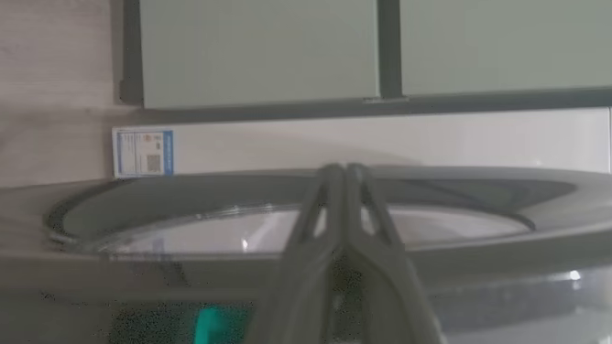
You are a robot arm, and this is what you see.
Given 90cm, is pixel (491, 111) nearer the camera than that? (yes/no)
yes

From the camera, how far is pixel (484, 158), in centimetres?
50.7cm

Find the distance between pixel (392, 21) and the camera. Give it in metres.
0.524m

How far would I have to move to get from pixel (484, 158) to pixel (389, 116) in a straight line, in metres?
0.124m

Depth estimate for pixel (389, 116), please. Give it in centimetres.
54.7cm

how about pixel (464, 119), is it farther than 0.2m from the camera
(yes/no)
yes

